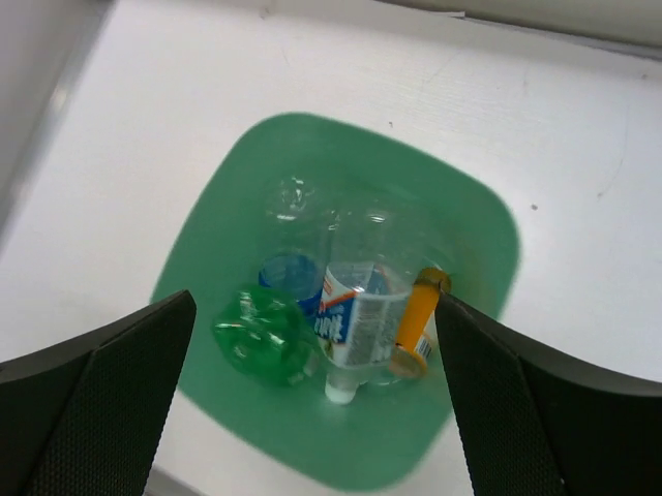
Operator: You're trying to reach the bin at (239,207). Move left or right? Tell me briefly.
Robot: The bin at (239,207) is positioned to the gripper's left.
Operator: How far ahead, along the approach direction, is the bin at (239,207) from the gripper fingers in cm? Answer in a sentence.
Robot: Ignoring sideways offset, the bin at (239,207) is ahead of the fingertips along the tool axis by 15.1 cm.
